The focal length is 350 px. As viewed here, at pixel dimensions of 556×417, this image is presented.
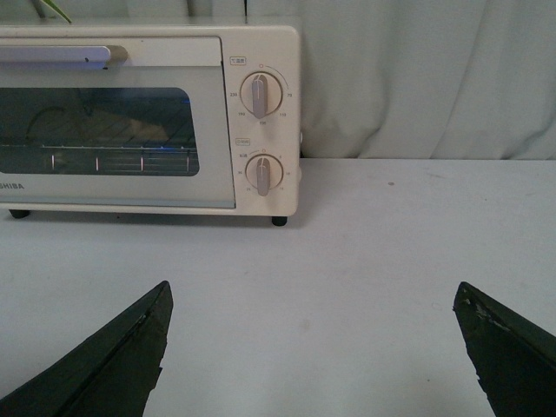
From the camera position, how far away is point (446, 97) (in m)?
0.482

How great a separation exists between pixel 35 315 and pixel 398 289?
31.0 centimetres

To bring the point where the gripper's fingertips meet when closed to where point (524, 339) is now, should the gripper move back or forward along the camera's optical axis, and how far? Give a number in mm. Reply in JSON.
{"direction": "back", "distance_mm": 26}

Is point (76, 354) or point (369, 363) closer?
point (76, 354)

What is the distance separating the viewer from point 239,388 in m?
0.231

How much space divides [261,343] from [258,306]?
3.7 cm

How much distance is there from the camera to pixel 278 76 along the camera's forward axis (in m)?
0.285

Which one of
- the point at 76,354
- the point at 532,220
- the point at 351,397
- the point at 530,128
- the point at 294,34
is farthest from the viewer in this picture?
the point at 530,128

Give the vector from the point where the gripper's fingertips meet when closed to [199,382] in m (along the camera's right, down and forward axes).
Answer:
(-0.062, 0.093, 0.134)

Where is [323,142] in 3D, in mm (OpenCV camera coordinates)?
(71, -111, 545)

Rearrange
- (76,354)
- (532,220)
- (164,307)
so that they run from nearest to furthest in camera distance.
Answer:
(76,354)
(164,307)
(532,220)

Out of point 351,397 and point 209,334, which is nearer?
point 351,397

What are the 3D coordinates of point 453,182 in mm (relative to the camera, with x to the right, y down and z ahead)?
(249, -42, 488)

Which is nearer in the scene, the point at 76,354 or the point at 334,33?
the point at 76,354

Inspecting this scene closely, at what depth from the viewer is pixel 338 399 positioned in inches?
8.87

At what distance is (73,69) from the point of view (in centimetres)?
28.5

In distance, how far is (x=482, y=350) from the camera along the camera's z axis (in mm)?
87

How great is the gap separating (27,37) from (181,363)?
284 mm

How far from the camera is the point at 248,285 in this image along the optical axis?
1.030 ft

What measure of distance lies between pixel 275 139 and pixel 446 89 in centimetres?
30.2

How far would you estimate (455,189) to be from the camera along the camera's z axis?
0.471m

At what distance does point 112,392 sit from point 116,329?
1.3 cm

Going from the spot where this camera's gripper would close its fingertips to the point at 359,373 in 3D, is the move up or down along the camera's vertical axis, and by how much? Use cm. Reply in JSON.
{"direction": "down", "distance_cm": 9.1}

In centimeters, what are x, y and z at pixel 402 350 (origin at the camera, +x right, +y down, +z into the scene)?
(9.3, 10.3, 25.7)

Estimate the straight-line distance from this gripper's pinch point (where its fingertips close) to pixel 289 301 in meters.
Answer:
0.205

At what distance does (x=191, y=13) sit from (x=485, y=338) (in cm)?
49.3

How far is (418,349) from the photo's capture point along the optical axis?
0.258 m
